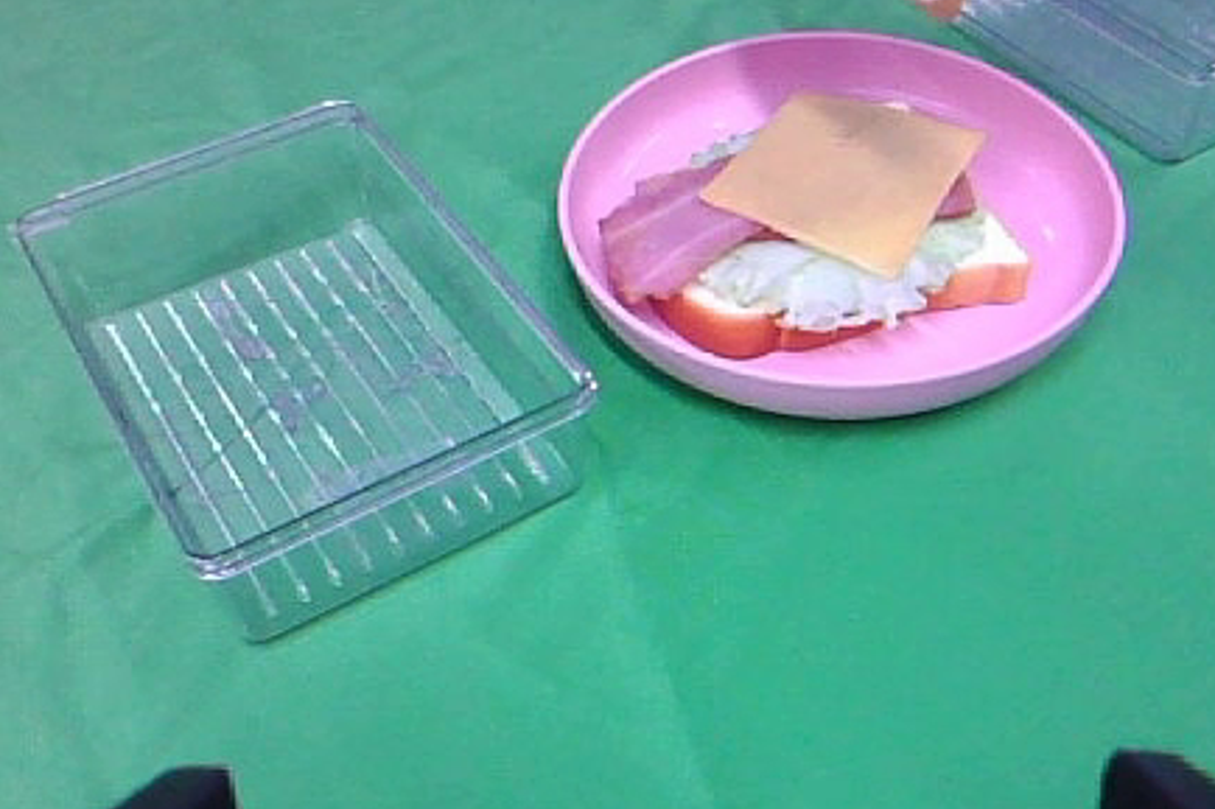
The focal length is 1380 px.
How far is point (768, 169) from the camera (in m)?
0.52
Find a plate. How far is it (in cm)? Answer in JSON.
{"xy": [1045, 177], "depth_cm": 54.6}
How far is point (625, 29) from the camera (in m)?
0.65
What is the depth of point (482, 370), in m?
0.50
